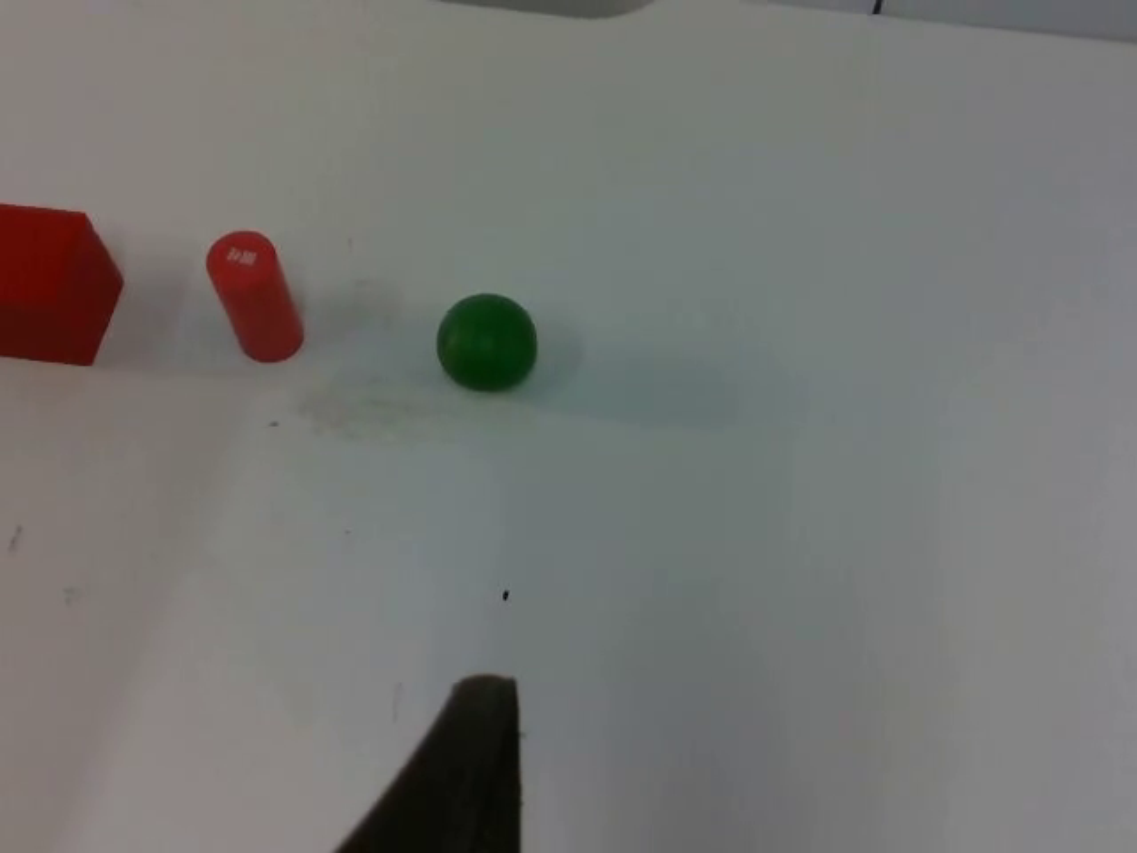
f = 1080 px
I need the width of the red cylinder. The breadth of the red cylinder is about 2.7 centimeters.
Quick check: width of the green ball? To grasp the green ball, the gripper must open about 4.2 centimeters.
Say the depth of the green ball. Relative to the camera, the green ball sits at a depth of 45.9 centimeters.
